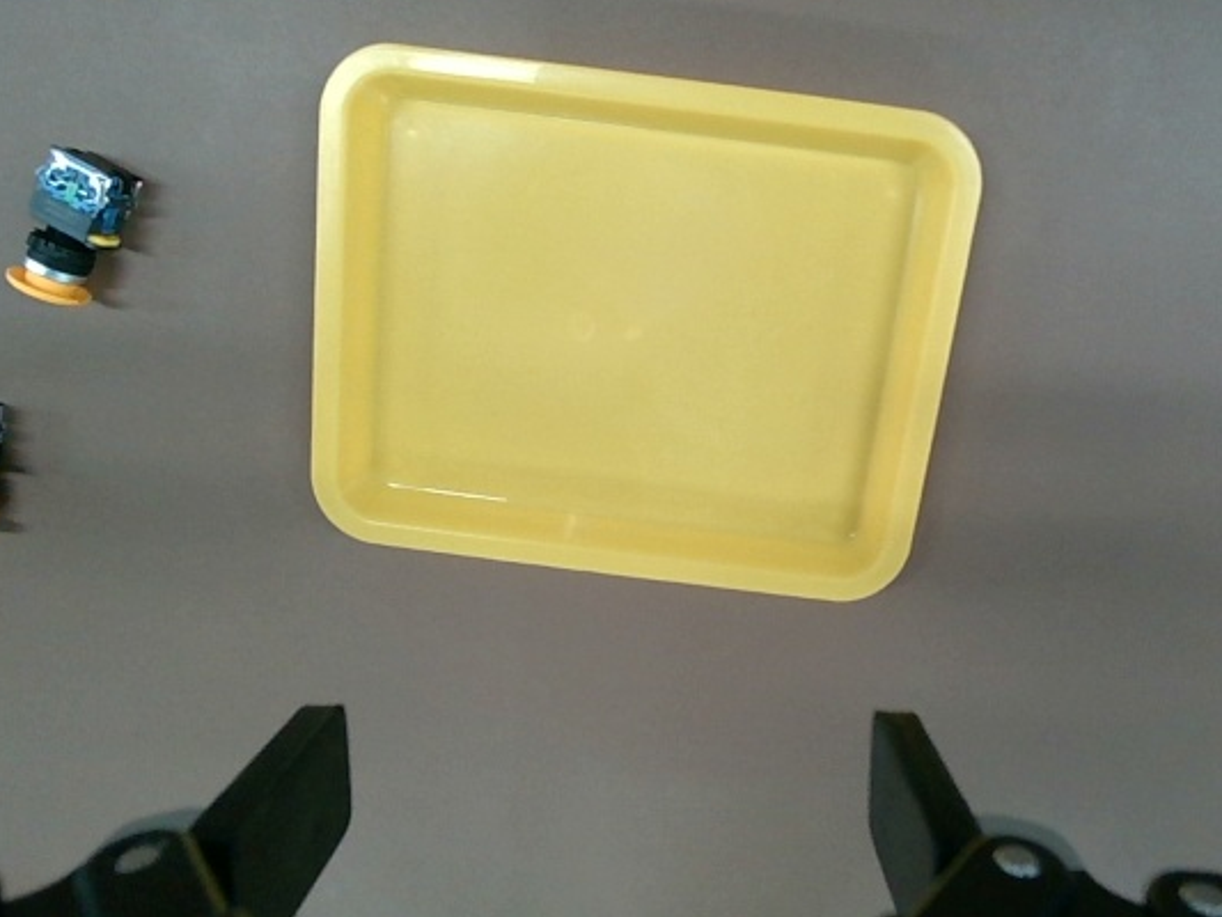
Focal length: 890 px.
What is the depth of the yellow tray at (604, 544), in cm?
46.7
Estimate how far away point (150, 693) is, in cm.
55.5
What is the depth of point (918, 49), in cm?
45.4
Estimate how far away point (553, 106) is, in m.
0.462
